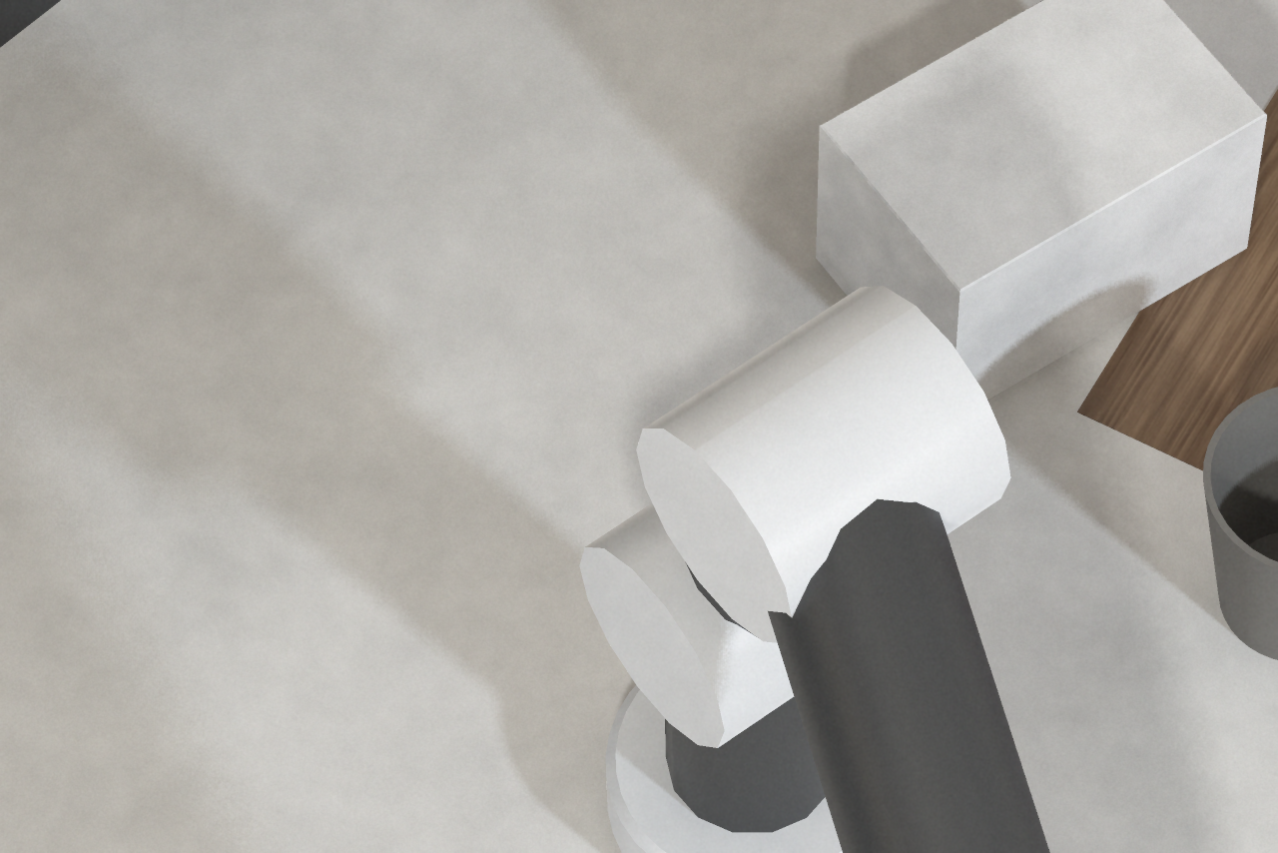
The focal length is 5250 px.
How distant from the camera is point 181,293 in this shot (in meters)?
2.224

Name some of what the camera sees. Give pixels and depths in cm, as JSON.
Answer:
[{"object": "box", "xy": [1042, 180], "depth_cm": 212.7}]

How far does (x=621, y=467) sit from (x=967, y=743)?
1.465ft

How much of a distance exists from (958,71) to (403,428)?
27.4cm

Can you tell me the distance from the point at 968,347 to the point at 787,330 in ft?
0.328

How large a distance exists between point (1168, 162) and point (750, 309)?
0.197 m

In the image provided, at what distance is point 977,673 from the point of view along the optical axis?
1771 mm

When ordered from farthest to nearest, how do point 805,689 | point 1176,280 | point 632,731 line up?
1. point 1176,280
2. point 632,731
3. point 805,689

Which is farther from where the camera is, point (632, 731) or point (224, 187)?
point (224, 187)

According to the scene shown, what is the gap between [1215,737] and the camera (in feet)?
6.905

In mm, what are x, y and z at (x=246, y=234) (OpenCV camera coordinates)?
(-168, -82, 2240)

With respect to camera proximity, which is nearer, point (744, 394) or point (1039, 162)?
point (744, 394)

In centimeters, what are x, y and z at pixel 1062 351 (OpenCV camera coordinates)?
(17.7, -3.2, 219.6)

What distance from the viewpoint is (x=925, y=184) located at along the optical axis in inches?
83.75

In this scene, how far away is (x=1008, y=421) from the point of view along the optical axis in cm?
218.5

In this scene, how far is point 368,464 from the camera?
2178mm

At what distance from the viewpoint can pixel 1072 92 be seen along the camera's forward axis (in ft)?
7.054

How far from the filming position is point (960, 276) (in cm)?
210.3
